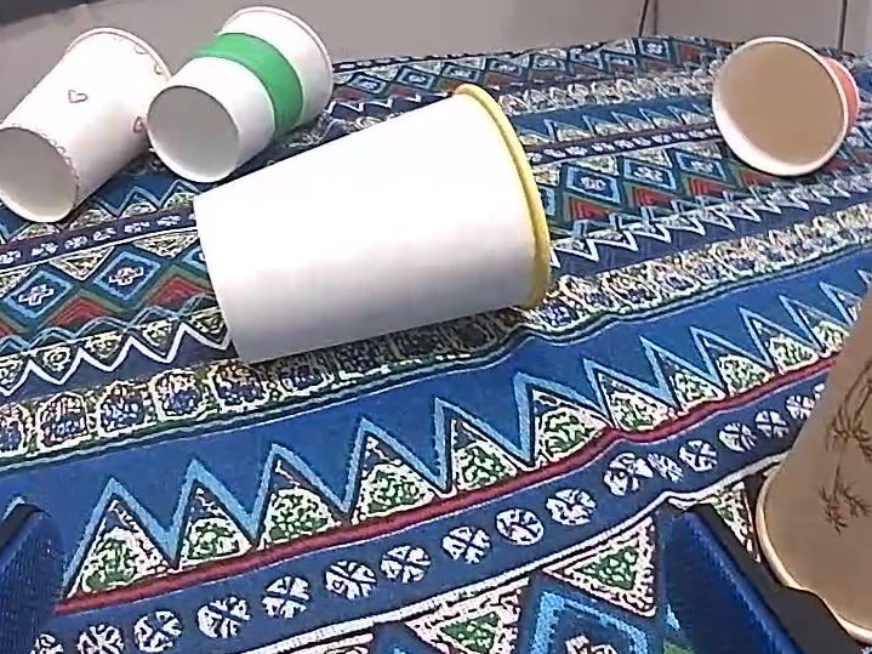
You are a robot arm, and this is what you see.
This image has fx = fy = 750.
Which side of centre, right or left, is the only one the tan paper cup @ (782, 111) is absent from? Left
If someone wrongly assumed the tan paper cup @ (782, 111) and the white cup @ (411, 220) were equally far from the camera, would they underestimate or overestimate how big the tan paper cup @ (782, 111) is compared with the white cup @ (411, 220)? Underestimate
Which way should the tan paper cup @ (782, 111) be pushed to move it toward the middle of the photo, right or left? Left
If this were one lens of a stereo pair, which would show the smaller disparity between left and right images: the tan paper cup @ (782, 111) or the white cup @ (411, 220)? The tan paper cup
